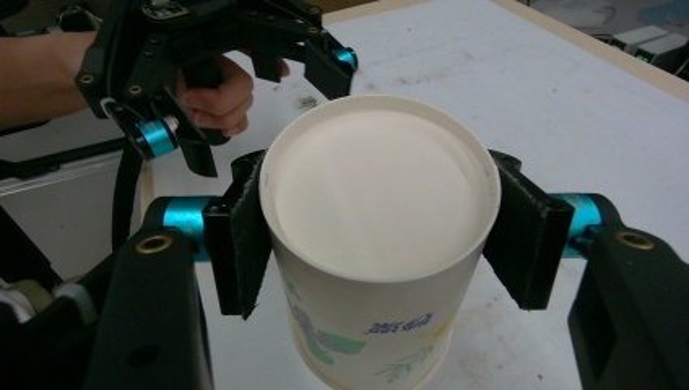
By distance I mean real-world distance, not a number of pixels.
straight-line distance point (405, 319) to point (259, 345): 16.5 cm
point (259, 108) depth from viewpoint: 38.7 cm
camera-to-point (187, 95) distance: 23.4 cm
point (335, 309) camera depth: 8.3 cm
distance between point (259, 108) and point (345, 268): 34.3 cm
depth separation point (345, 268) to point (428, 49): 37.2 cm
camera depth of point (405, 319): 8.2 cm
